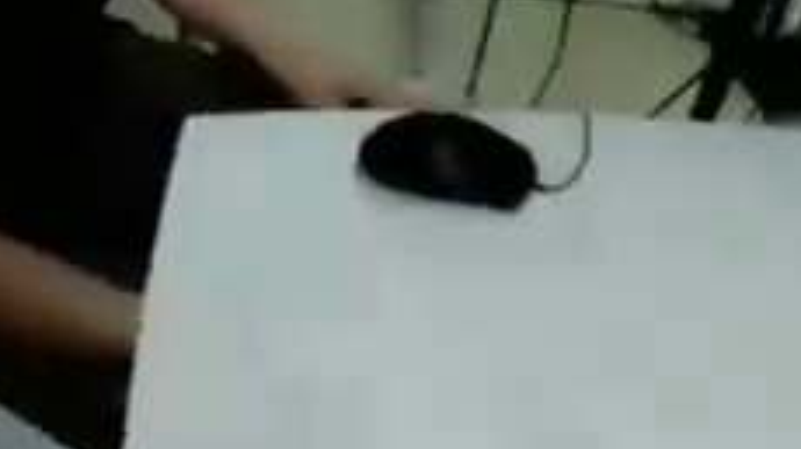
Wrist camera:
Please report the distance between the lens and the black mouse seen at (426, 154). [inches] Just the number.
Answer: 17.6
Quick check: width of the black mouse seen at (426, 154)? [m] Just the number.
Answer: 0.056
